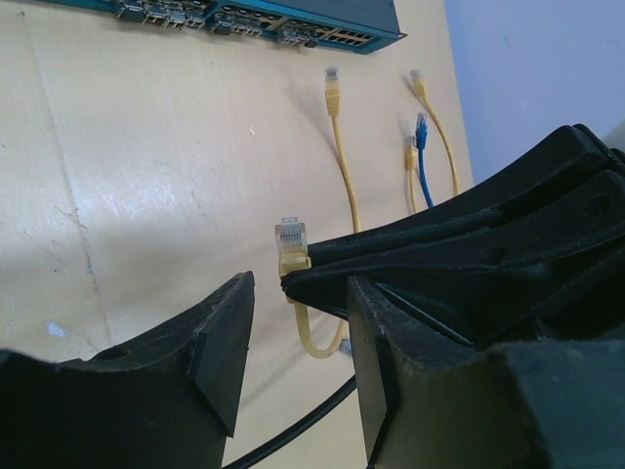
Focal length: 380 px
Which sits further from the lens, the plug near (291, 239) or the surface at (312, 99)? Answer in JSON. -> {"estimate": "surface at (312, 99)"}
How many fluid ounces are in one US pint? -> 16 fluid ounces
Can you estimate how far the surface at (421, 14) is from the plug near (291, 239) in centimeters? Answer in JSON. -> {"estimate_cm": 53.9}
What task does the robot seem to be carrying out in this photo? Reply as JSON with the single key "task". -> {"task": "handling a network cable, possibly to plug it into a network switch"}
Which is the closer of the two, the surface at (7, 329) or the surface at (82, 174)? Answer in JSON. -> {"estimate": "surface at (7, 329)"}
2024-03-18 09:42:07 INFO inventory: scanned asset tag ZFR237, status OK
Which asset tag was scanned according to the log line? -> The scanned asset tag was ZFR237.
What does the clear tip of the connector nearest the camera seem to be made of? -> Clear plastic with metal contacts
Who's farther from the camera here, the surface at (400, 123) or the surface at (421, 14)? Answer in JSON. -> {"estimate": "surface at (421, 14)"}
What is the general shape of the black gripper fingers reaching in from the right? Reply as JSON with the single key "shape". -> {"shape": "long and tapered"}
